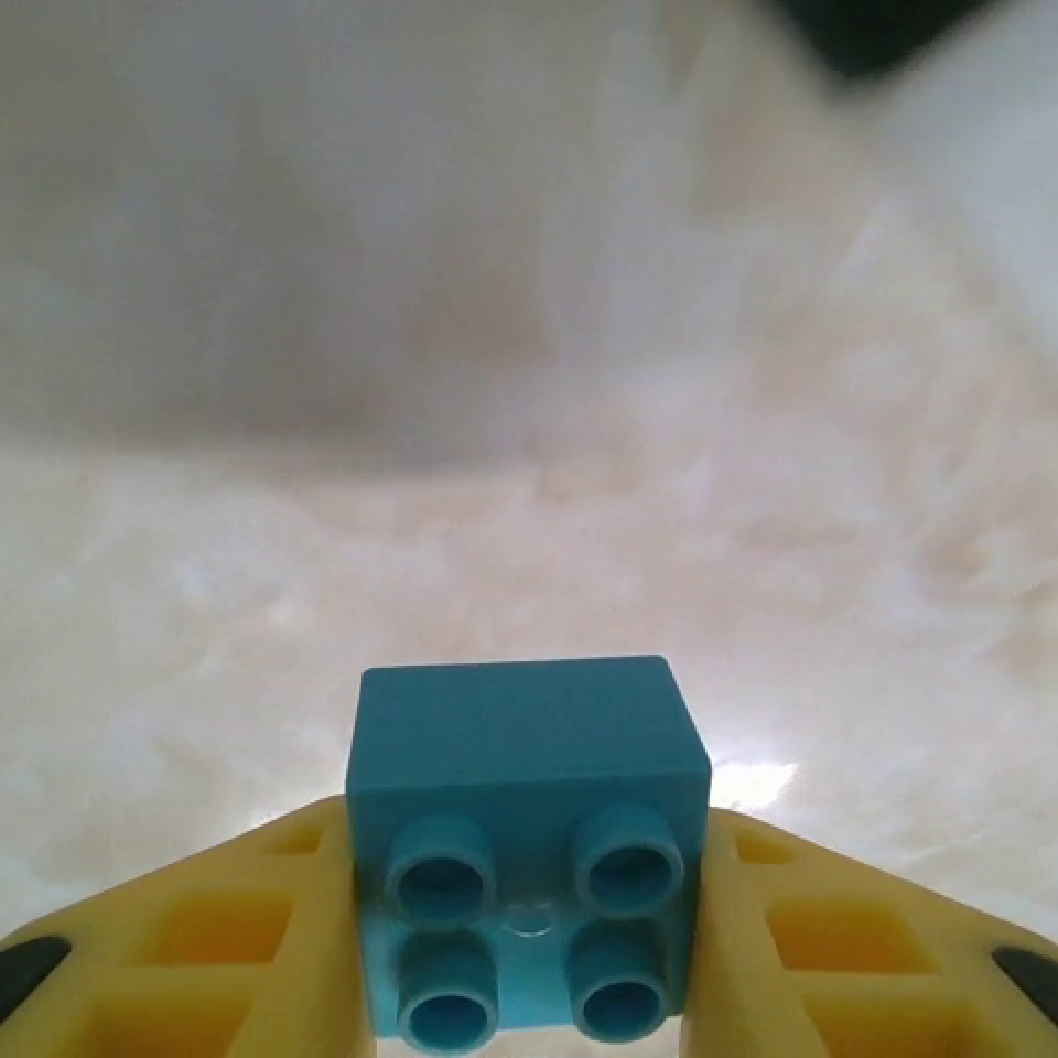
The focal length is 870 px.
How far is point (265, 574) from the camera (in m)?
0.14
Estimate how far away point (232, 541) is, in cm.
13.3
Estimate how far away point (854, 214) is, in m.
0.14
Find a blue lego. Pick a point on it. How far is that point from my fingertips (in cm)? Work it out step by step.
Where the fingertips would meet: at (530, 852), depth ≈ 9.4 cm
Blue lego: at (530, 794), depth ≈ 7.2 cm
Forward = object depth - fingertip depth = 7.2 - 9.4 = -2.2 cm
Right of the fingertips ≈ 0.0 cm
Down from the fingertips ≈ -1.3 cm
Total distance = sqrt(forward^2 + right^2 + down^2) = sqrt((-2.2)^2 + 0.0^2 + (-1.3)^2) = 2.6 cm
